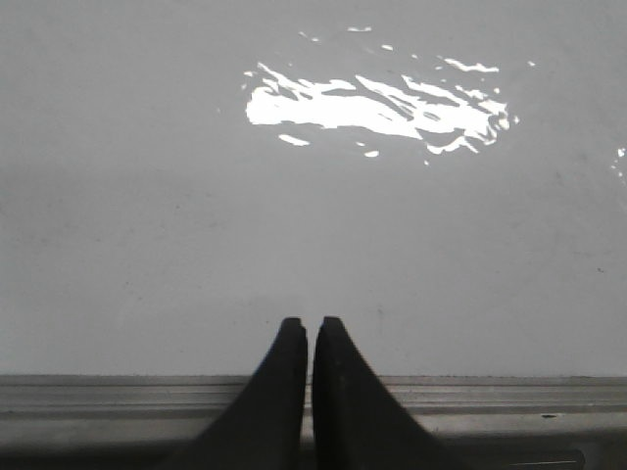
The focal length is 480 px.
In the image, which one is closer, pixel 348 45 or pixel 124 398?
pixel 124 398

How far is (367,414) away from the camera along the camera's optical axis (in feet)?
0.245

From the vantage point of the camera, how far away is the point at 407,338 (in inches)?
6.54

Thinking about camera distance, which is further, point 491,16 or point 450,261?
point 491,16

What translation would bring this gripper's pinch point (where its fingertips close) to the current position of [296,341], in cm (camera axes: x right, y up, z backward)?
(-0.3, 0.7, 1.7)

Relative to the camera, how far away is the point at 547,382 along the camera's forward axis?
0.169 meters

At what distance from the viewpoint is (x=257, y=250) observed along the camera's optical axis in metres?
0.163

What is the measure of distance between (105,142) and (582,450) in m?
0.185

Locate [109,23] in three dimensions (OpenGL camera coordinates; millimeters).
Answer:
(-71, 66, -168)

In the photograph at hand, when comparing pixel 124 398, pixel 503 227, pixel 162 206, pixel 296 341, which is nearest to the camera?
pixel 296 341

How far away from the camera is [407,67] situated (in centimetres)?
18.6

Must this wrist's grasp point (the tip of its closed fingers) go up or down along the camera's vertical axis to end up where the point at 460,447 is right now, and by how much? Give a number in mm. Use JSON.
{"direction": "down", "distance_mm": 38}

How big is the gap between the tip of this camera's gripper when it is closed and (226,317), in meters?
0.049

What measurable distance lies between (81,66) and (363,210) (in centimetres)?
10.8

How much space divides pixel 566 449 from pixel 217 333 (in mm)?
118

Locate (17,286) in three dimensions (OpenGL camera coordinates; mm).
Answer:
(-89, -21, -147)

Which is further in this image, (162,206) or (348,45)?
(348,45)

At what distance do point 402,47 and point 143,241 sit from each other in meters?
0.119

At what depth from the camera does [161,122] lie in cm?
16.5

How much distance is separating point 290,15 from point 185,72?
0.045m

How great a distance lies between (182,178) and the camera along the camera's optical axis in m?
0.163

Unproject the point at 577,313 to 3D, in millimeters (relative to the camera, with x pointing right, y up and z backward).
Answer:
(97, -36, -180)

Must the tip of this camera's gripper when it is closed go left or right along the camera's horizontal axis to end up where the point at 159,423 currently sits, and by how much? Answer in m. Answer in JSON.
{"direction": "left", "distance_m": 0.041}

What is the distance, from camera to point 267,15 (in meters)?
0.179

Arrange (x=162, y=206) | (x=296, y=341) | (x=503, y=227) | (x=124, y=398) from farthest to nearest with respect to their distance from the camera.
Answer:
1. (x=503, y=227)
2. (x=162, y=206)
3. (x=124, y=398)
4. (x=296, y=341)

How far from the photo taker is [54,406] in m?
0.132

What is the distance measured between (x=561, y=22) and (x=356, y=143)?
10.5cm
